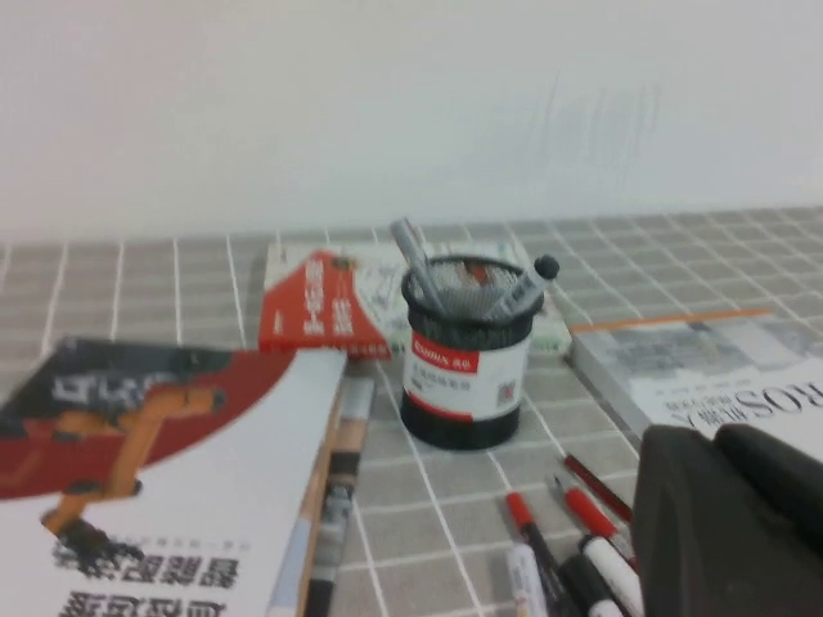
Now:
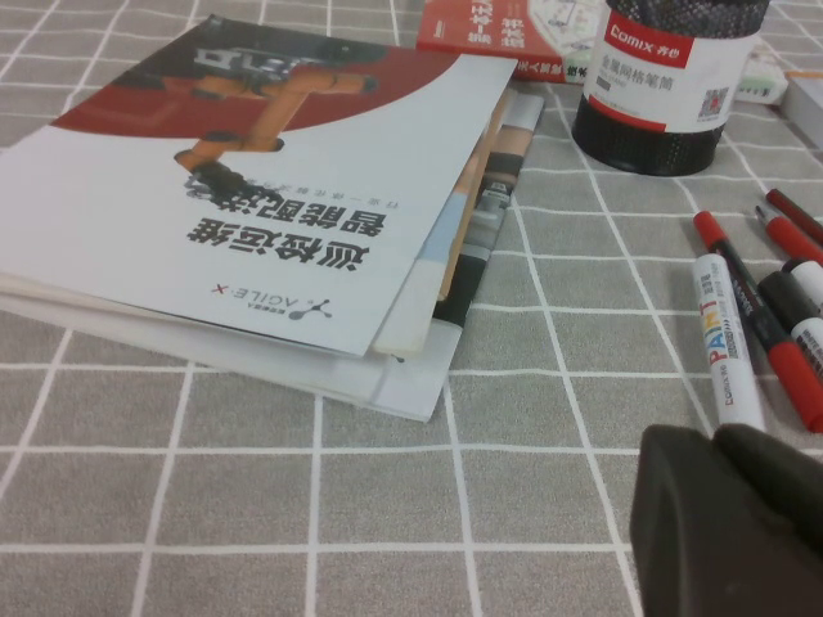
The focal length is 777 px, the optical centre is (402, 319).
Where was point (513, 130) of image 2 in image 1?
[350, 423]
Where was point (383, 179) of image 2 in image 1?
[235, 514]
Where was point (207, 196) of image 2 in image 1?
[74, 563]
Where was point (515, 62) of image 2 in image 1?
[344, 355]
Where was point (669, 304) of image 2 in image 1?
[491, 597]
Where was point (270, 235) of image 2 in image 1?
[135, 603]
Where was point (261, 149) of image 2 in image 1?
[121, 496]
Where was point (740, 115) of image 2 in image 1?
[537, 372]
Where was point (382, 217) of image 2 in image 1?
[235, 564]
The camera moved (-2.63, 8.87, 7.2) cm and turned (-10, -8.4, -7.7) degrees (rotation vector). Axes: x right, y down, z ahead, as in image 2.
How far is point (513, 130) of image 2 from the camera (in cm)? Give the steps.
Match in image 1: (350, 423)
Lens distortion: small
Without the rotation = (350, 423) rotated by (10, 8.4, 7.7) degrees = (460, 287)
Disparity in y = 287 - 130 = 157 px
Pixels from centre = 287 - 319 = -32 px
Depth = (focal length * move down - pixels from centre * move ahead) / disparity = (777 * 8.87 - (-32) * 7.2) / 157 = (6891.99 - (-230.4)) / 157 = 7122.39 / 157 = 45.4 cm
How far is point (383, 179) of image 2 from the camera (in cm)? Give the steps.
Match in image 1: (235, 514)
Lens distortion: small
Without the rotation = (235, 514) rotated by (10, 8.4, 7.7) degrees = (340, 357)
Disparity in y = 357 - 179 = 178 px
Pixels from centre = 357 - 319 = 38 px
Depth = (focal length * move down - pixels from centre * move ahead) / disparity = (777 * 8.87 - 38 * 7.2) / 178 = (6891.99 - 273.6) / 178 = 6618.39 / 178 = 37.2 cm
